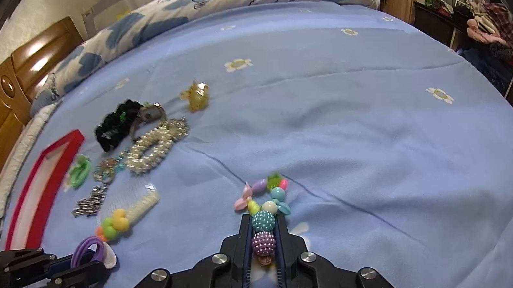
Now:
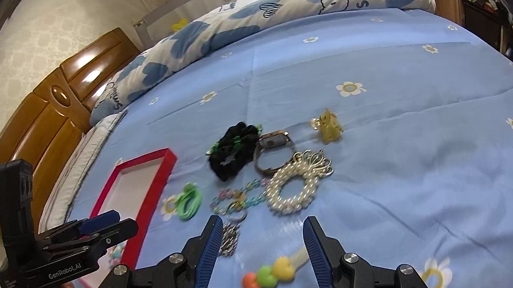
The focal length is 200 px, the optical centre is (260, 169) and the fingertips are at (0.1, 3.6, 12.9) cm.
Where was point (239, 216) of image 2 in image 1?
[107, 180]
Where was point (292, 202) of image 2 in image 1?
[142, 162]
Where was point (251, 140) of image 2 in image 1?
[130, 114]
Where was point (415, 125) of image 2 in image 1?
[291, 90]
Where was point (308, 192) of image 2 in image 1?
[156, 153]
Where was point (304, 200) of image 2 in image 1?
[151, 160]
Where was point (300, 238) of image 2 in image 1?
[143, 194]
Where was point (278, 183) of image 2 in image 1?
[140, 148]
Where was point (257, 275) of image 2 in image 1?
[103, 228]
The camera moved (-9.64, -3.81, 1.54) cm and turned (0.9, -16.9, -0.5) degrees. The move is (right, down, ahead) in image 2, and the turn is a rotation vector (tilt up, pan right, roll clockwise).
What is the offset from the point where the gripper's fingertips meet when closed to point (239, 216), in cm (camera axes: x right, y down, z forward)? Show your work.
Same point in image 1: (107, 180)
Lens distortion: too large to triangulate
Estimated depth ≈ 21.9 cm
Right of the camera ≈ -2.4 cm
Down from the camera ≈ 5.3 cm
From the fingertips = (right, down, depth) − fingertips = (-2.4, 5.3, 21.9) − (0.1, 3.6, 12.9) = (-2.5, 1.7, 9.0) cm
Between the fingers? no
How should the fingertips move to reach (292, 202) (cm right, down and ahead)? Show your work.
Same point in image 1: (142, 162)
Lens distortion: too large to triangulate
Estimated depth ≈ 19.6 cm
Right of the camera = (x − centre x) × depth ÷ focal length = (292 − 260) × 19.6 ÷ 200 = 3.1 cm
Down from the camera = (y − centre y) × depth ÷ focal length = (202 − 169) × 19.6 ÷ 200 = 3.2 cm
From the fingertips = (right, down, depth) − fingertips = (3.1, 3.2, 19.6) − (0.1, 3.6, 12.9) = (3.0, -0.4, 6.7) cm
Between the fingers? no
